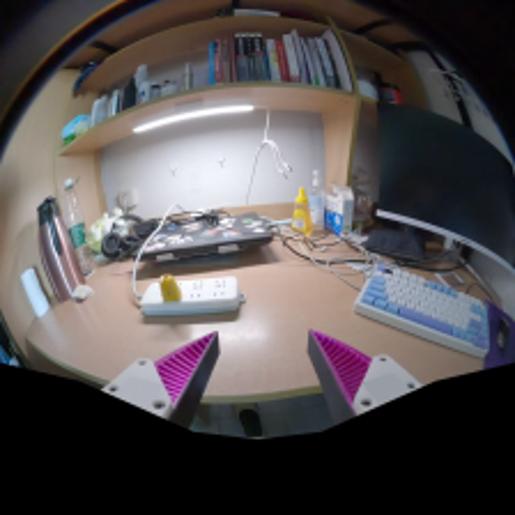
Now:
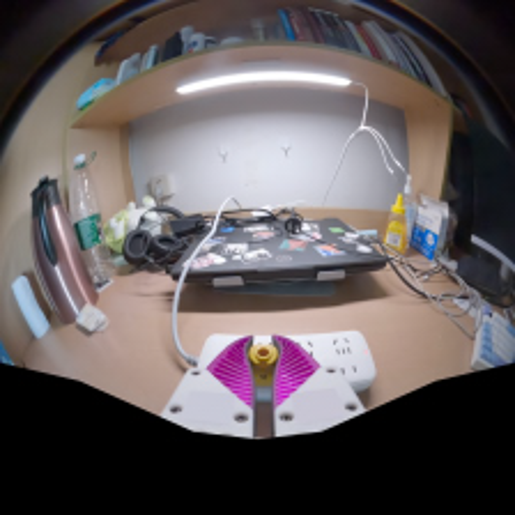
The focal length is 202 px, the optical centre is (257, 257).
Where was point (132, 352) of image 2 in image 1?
[109, 304]
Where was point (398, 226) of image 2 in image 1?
[301, 212]
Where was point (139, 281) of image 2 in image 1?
[113, 268]
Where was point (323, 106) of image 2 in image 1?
[251, 122]
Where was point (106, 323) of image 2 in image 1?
[93, 292]
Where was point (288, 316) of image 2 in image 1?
[201, 275]
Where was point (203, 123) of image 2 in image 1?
[157, 145]
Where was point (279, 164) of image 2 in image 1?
[216, 174]
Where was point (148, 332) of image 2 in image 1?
[119, 292]
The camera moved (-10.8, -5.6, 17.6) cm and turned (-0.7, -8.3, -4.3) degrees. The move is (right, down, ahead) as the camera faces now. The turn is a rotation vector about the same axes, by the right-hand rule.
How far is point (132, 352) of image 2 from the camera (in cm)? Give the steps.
Same point in image 1: (109, 304)
Lens distortion: too large to triangulate
Depth ≈ 21.2 cm
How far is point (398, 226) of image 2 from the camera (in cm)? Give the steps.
Same point in image 1: (301, 212)
Lens distortion: too large to triangulate
Depth ≈ 38.8 cm
